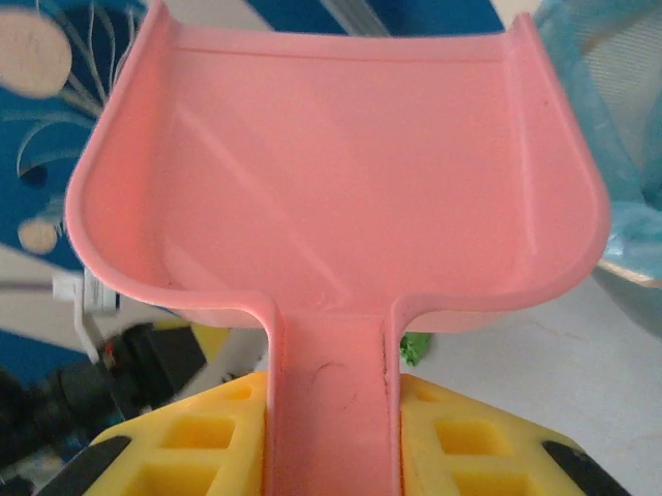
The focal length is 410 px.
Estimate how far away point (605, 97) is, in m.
0.344
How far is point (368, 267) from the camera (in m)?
0.129
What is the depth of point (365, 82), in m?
0.155
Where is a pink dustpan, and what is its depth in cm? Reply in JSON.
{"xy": [338, 193], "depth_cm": 13.9}
